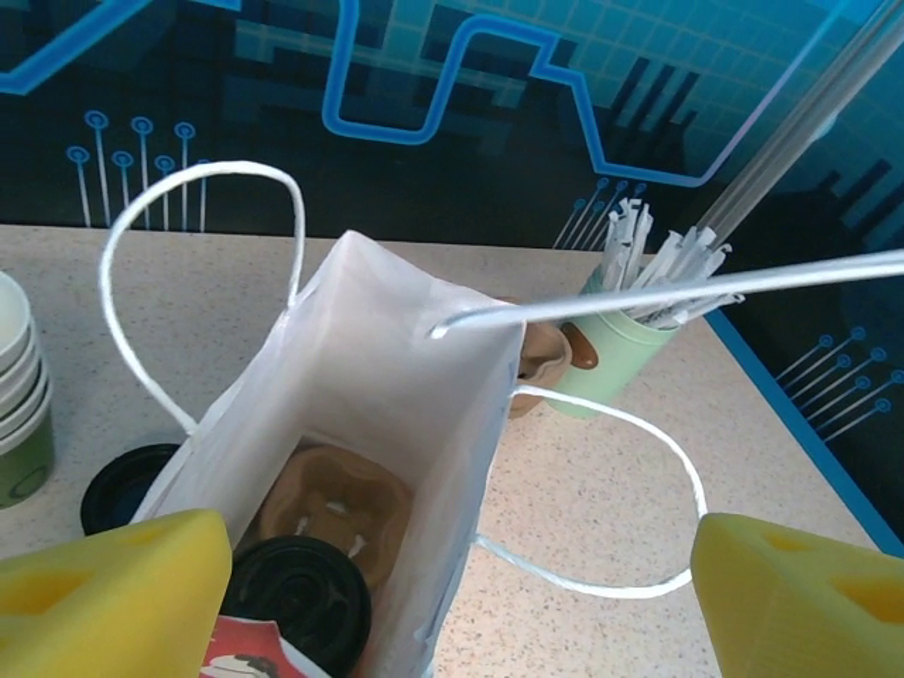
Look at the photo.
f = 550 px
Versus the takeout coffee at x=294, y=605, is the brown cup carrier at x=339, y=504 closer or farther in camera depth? Farther
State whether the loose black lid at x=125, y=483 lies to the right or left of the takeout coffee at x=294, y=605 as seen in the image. Left
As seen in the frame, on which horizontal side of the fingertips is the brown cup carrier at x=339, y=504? Left
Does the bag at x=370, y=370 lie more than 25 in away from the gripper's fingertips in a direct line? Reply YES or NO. NO
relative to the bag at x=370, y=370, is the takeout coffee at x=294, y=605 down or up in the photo Down
